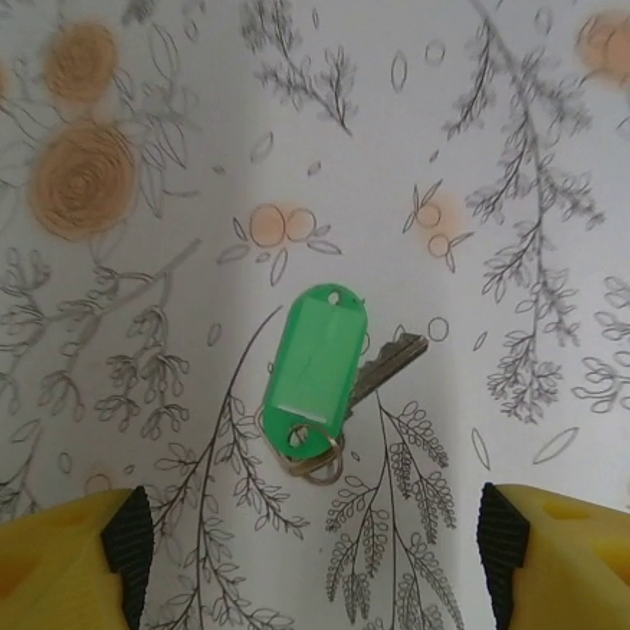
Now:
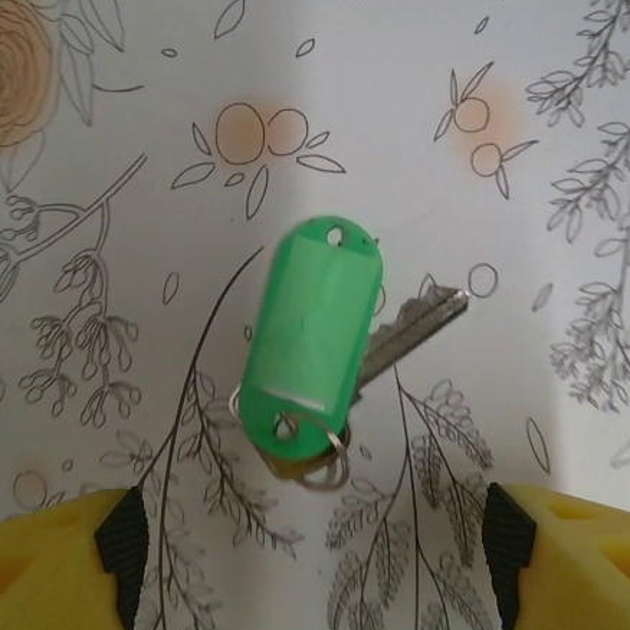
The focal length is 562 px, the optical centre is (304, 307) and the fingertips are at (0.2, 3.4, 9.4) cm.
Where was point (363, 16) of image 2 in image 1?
[354, 148]
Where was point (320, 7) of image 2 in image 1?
[324, 142]
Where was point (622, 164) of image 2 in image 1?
[530, 249]
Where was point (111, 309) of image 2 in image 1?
[169, 350]
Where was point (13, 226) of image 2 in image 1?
[98, 289]
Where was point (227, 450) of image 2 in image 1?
[253, 455]
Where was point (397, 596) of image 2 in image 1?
[379, 568]
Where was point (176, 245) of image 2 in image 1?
[219, 303]
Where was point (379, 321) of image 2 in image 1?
[364, 358]
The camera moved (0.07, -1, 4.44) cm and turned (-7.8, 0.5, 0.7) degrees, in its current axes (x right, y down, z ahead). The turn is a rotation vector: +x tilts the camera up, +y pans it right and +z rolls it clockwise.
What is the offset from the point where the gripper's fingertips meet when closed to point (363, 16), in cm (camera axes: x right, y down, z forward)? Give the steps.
Same point in image 1: (354, 148)
Lens distortion: small
With the camera's turn undone = (354, 148) rotated by (7.8, -0.5, -0.7) degrees = (349, 61)
Shift in y = 61 − 16 = 45 px
Pixels from centre = 61 − 307 = -246 px
Depth = (focal length × move down − pixels from centre × move ahead) ÷ shift = (562 × (-1) − (-246) × 4.44) ÷ 45 = (-562 − (-1092.24)) ÷ 45 = 530.24 ÷ 45 = 11.8 cm
Right of the camera = (x − centre x) × depth ÷ focal length = (363 − 304) × 11.8 ÷ 562 = 1.2 cm
Down from the camera = (y − centre y) × depth ÷ focal length = (16 − 307) × 11.8 ÷ 562 = -6.1 cm
Offset = (right, down, depth) − fingertips = (1.2, -6.1, 11.8) − (0.2, 3.4, 9.4) = (1.0, -9.5, 2.4) cm
Is that point where the fingertips would close? no
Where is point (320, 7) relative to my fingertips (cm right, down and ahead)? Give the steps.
Same point in image 1: (324, 142)
Lens distortion: small
With the camera's turn undone = (324, 142) rotated by (7.8, -0.5, -0.7) degrees = (317, 55)
Shift in y = 55 − 7 = 48 px
Pixels from centre = 55 − 307 = -252 px
Depth = (focal length × move down − pixels from centre × move ahead) ÷ shift = (562 × (-1) − (-252) × 4.44) ÷ 48 = (-562 − (-1118.88)) ÷ 48 = 556.88 ÷ 48 = 11.6 cm
Right of the camera = (x − centre x) × depth ÷ focal length = (320 − 304) × 11.6 ÷ 562 = 0.3 cm
Down from the camera = (y − centre y) × depth ÷ focal length = (7 − 307) × 11.6 ÷ 562 = -6.2 cm
Offset = (right, down, depth) − fingertips = (0.3, -6.2, 11.6) − (0.2, 3.4, 9.4) = (0.1, -9.6, 2.2) cm
Is that point where the fingertips would close? no
